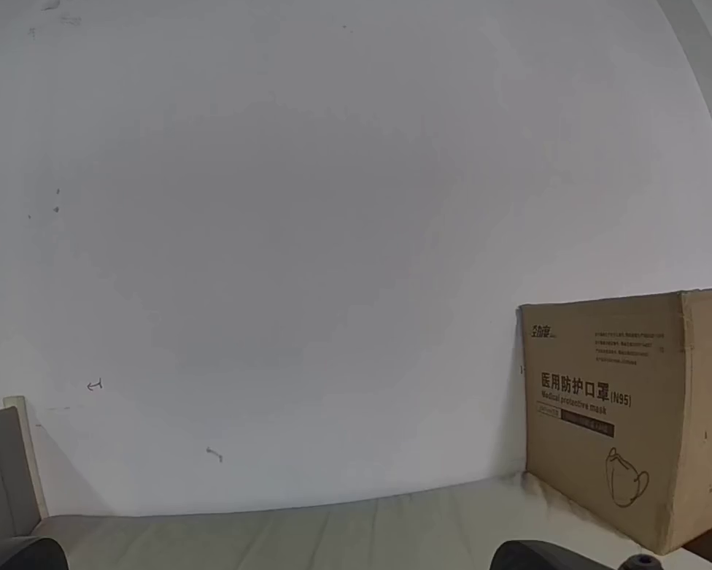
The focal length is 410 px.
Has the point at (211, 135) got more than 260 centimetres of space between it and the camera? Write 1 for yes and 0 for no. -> 0
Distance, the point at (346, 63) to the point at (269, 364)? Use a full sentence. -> As the crow flies, the point at (346, 63) to the point at (269, 364) is 95.6 centimetres.
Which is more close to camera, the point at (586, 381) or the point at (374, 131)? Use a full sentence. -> The point at (586, 381) and the point at (374, 131) differ in depth, and the closer of them is the point at (586, 381).
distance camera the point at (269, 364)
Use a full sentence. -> The photo places the point at (269, 364) at a depth of 107.6 centimetres.
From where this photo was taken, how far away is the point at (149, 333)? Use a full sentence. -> The photo places the point at (149, 333) at a depth of 103.1 centimetres.
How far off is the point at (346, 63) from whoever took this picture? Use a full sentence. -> Seen from the camera, the point at (346, 63) lies at a depth of 121.8 centimetres.
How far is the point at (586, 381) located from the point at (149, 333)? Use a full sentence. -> distance from the point at (586, 381) to the point at (149, 333) is roughly 113.4 centimetres
